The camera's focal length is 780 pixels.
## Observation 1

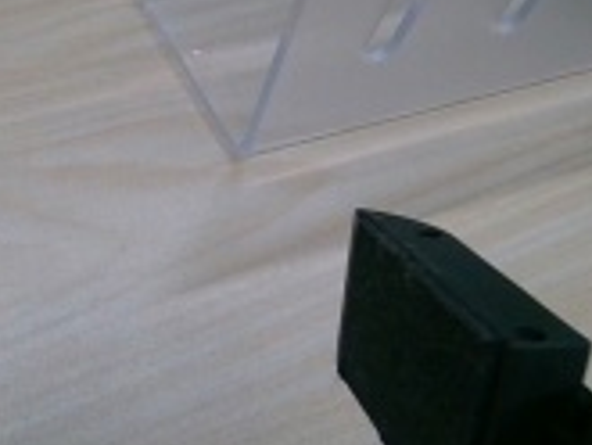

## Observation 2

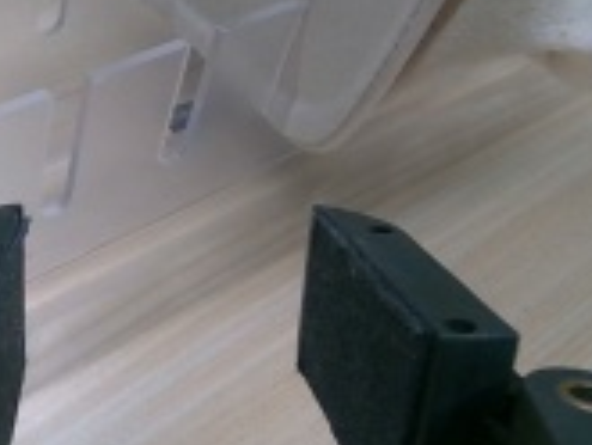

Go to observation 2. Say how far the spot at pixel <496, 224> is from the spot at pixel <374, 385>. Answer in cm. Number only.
19.7

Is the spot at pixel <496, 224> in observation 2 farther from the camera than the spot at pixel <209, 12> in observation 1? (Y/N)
Y

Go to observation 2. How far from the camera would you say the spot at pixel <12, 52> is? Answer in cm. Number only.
23.3

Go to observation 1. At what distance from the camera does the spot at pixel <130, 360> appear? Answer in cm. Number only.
15.8

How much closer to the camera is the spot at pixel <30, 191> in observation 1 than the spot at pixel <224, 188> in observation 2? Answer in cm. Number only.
7.8

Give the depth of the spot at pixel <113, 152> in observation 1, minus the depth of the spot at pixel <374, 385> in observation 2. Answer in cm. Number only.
9.8

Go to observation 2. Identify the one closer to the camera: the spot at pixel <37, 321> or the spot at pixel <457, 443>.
spot at pixel <457, 443>

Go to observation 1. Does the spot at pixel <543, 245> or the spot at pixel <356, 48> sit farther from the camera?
spot at pixel <543, 245>

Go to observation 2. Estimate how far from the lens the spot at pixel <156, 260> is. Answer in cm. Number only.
23.0

